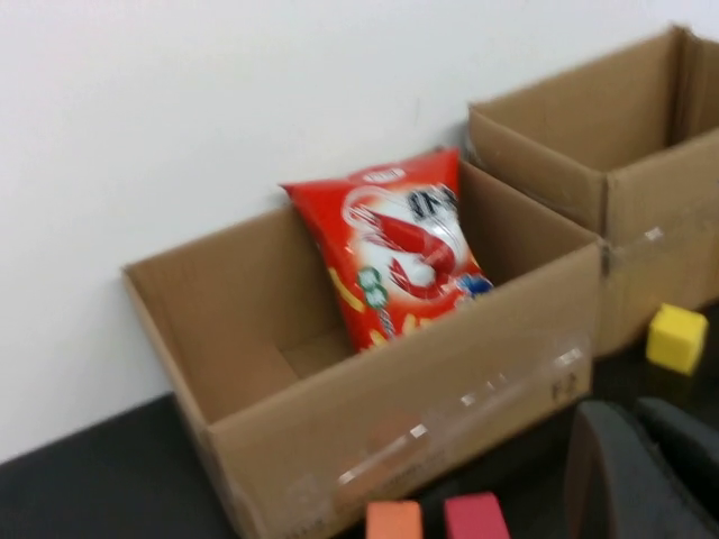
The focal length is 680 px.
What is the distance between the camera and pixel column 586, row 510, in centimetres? approximately 10.1 cm
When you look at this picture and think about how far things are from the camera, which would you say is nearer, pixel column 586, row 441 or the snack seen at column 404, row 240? pixel column 586, row 441
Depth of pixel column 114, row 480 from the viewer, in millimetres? approximately 553 mm
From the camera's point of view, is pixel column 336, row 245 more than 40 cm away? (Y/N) Y
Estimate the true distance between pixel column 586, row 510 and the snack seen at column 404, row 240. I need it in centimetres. approximately 45.6 cm
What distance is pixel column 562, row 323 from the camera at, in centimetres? approximately 49.9 cm
